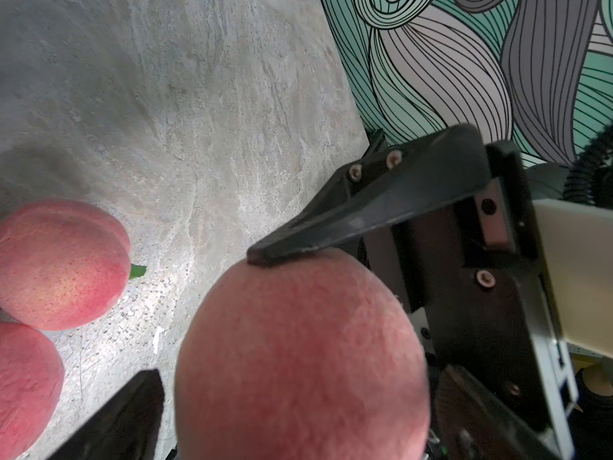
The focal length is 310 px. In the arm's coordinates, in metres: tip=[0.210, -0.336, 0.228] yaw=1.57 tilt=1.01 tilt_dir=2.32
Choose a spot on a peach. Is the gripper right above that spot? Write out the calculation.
Peach: pixel (302, 374)
Going straight down, the gripper lands at: (103, 314)
Gap right in the picture: about -0.019 m, after correcting for the viewing angle (in raw pixels, the point is right of the landing spot)
Gap up in the picture: about 0.011 m, after correcting for the viewing angle (in raw pixels, the point is below the landing spot)
Picture right, in the arm's axes = (cos(yaw), sin(yaw)) = (cos(1.57), sin(1.57)) = (0.001, 1.000)
Picture up, in the arm's axes = (-sin(yaw), cos(yaw)) = (-1.000, 0.001)
Move = gap right * picture right + gap up * picture up = -0.019 * (0.001, 1.000) + 0.011 * (-1.000, 0.001) = (-0.011, -0.019) m
New position = tip + move = (0.210, -0.336) + (-0.011, -0.019) = (0.199, -0.355) m
Length of the move = sqrt((-0.011)^2 + (-0.019)^2) = 0.022 m
Lined up (within 0.02 m)? 0.022 >= 0.02, so no
